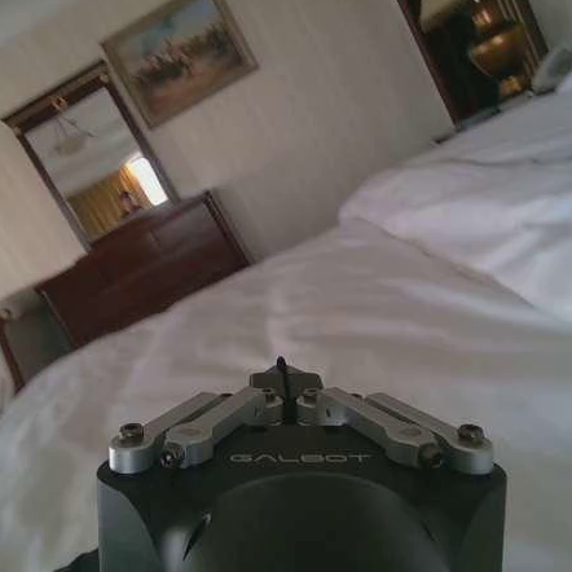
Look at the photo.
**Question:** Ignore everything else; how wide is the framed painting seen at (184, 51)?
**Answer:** Approx. 0.80 metres

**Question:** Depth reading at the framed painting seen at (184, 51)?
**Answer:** Approx. 3.19 metres

